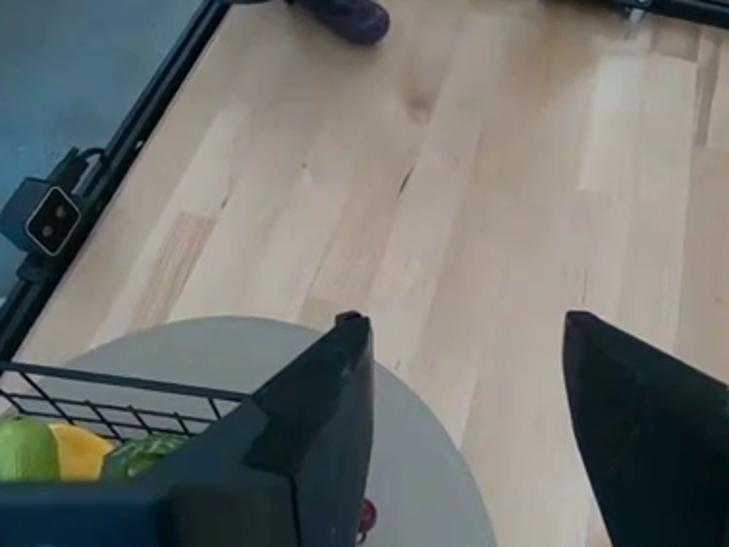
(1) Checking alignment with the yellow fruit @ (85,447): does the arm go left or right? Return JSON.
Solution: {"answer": "left"}
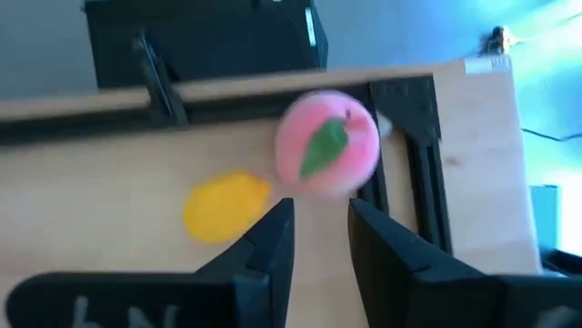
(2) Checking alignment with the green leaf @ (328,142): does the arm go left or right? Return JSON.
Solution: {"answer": "right"}
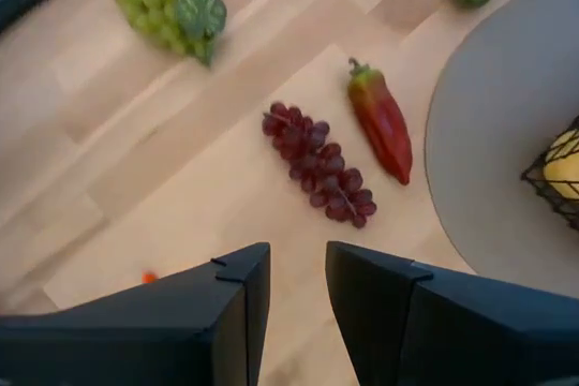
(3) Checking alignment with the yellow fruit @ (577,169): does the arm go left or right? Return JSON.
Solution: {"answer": "right"}
